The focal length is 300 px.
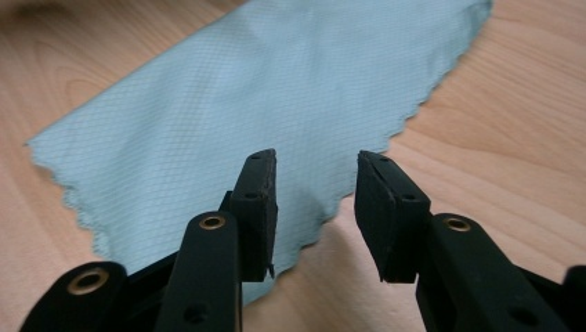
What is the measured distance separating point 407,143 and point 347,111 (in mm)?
33

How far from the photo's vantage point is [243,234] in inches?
2.90

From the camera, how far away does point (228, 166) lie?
13.7 centimetres

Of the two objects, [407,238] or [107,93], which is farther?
[107,93]

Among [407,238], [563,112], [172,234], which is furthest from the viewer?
[563,112]

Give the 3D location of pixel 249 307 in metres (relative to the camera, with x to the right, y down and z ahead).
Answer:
(-0.016, 0.051, 0.108)

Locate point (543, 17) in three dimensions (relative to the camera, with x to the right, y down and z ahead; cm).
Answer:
(16.3, -9.6, 19.4)

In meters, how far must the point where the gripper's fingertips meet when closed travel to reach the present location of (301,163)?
0.03

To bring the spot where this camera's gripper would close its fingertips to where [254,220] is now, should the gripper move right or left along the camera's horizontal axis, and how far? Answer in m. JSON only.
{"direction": "left", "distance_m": 0.018}

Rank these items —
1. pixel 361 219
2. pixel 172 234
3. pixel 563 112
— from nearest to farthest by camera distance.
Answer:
1. pixel 361 219
2. pixel 172 234
3. pixel 563 112

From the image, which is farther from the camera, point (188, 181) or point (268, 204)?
point (188, 181)

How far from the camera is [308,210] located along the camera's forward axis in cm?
12.7

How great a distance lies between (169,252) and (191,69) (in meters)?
0.10

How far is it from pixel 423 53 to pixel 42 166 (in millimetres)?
208

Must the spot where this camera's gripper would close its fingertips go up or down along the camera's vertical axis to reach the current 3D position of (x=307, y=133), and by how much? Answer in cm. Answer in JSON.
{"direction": "up", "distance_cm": 2.2}

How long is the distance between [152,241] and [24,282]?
0.158 ft

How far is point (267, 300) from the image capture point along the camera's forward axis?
109mm

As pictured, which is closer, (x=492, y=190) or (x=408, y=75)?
(x=492, y=190)

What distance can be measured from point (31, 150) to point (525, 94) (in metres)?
0.25

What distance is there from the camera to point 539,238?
12.1 cm

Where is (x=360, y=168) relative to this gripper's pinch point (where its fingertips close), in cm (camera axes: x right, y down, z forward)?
(1.2, -0.6, -1.8)

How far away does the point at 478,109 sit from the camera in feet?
0.51

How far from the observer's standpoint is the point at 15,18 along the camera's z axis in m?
0.19

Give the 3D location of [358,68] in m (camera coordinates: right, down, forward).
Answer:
(0.037, -0.055, 0.170)

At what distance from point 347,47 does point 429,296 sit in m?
0.15

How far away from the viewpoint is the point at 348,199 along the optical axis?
0.425 ft

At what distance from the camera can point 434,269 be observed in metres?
0.07
